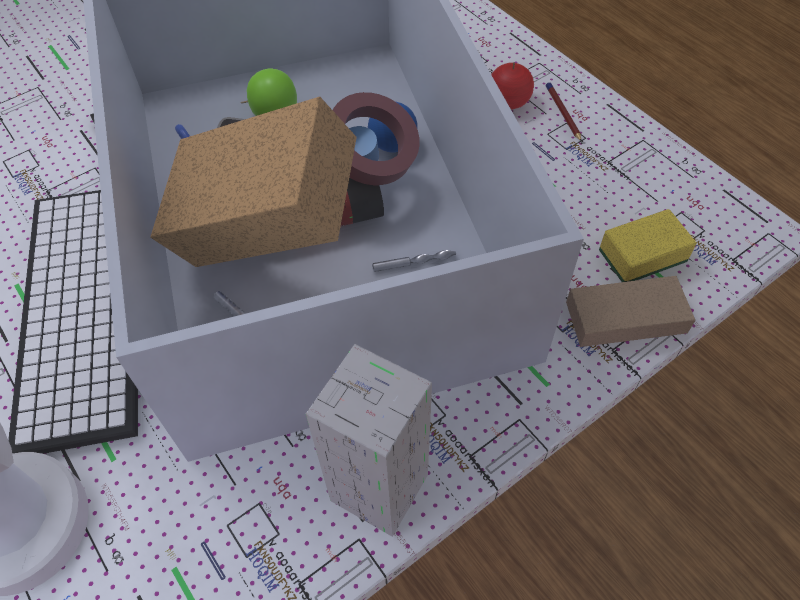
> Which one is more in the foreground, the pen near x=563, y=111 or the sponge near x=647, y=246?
sponge
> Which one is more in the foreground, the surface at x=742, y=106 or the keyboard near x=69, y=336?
keyboard near x=69, y=336
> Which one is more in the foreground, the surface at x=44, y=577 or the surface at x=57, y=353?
surface at x=44, y=577
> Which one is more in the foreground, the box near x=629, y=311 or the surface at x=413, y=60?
box near x=629, y=311
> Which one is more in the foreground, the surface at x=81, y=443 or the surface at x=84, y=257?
surface at x=81, y=443
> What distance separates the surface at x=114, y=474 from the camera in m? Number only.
0.749
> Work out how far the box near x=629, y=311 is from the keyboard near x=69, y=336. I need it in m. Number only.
0.631
